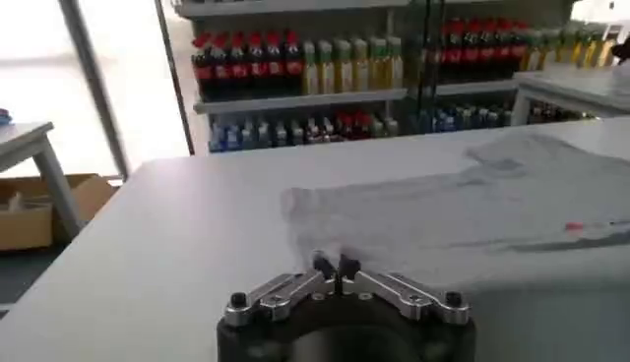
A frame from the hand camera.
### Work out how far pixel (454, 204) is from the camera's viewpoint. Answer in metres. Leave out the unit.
0.42

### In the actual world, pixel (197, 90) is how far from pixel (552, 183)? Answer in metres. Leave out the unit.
1.27

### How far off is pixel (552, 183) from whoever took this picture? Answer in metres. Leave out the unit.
0.46

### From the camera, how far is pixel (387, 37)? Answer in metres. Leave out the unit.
1.36

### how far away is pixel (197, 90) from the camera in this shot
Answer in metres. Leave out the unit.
1.34

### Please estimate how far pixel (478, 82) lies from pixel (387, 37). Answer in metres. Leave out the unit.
0.44

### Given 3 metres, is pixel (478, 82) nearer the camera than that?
yep

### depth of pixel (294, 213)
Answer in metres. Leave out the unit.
0.43

